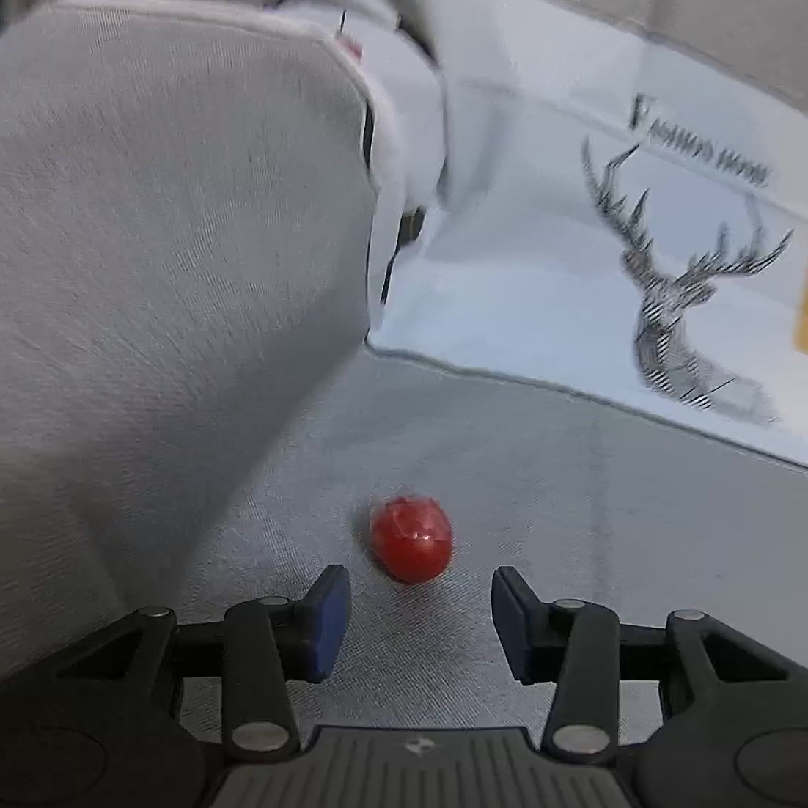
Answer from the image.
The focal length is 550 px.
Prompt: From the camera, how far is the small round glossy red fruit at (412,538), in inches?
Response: 8.1 in

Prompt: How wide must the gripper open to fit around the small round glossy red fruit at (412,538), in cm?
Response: 3.1 cm

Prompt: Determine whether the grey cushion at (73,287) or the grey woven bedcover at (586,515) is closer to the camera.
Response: the grey cushion

